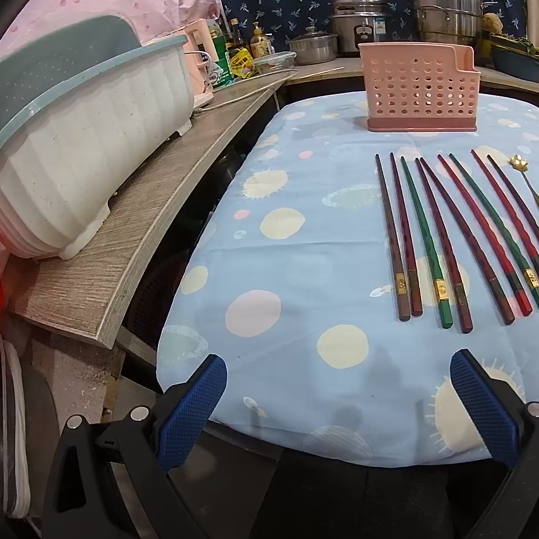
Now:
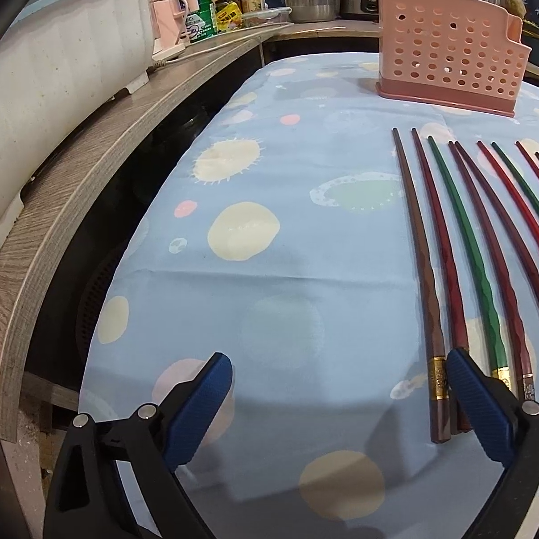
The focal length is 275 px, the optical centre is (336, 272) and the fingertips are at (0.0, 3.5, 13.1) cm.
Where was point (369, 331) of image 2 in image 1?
[359, 265]
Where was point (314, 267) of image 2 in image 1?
[327, 237]
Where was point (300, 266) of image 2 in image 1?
[318, 237]
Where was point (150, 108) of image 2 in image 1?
[208, 149]
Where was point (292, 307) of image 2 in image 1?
[314, 257]
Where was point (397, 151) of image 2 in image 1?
[377, 169]
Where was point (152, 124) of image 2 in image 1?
[211, 159]
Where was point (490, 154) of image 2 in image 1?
[446, 163]
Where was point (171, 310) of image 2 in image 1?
[239, 268]
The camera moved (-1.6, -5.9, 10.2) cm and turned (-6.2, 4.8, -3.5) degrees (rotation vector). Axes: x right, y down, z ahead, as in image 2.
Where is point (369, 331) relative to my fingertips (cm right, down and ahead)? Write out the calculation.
Match in image 1: (359, 265)
Lens distortion: small
Corrected for the turn = (359, 265) rotated by (6.2, -4.8, 3.5) degrees = (337, 236)
Shift in y = 236 - 331 = -95 px
Pixels from centre = 236 - 272 = -36 px
Depth = (focal length * move down - pixels from centre * move ahead) / shift = (275 * (-5.9) - (-36) * 10.2) / (-95) = (-1622.5 - (-367.2)) / (-95) = -1255.3 / (-95) = 13.2 cm
Right of the camera = (x - centre x) * depth / focal length = (369 - 336) * 13.2 / 275 = 1.6 cm
Down from the camera = (y - centre y) * depth / focal length = (331 - 272) * 13.2 / 275 = 2.8 cm
Offset = (right, down, depth) - fingertips = (1.6, 2.8, 13.2) - (0.0, 3.5, 13.1) = (1.6, -0.7, 0.1) cm
Would the fingertips close on that exact spot? yes
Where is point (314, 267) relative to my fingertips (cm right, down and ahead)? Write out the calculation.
Match in image 1: (327, 237)
Lens distortion: small
Corrected for the turn = (327, 237) rotated by (6.2, -4.8, 3.5) degrees = (307, 205)
Shift in y = 205 - 267 = -62 px
Pixels from centre = 205 - 272 = -67 px
Depth = (focal length * move down - pixels from centre * move ahead) / shift = (275 * (-5.9) - (-67) * 10.2) / (-62) = (-1622.5 - (-683.4)) / (-62) = -939.1 / (-62) = 15.1 cm
Right of the camera = (x - centre x) * depth / focal length = (314 - 336) * 15.1 / 275 = -1.2 cm
Down from the camera = (y - centre y) * depth / focal length = (267 - 272) * 15.1 / 275 = -0.3 cm
Offset = (right, down, depth) - fingertips = (-1.2, -0.3, 15.1) - (0.0, 3.5, 13.1) = (-1.2, -3.8, 2.0) cm
Would the fingertips close on that exact spot? no
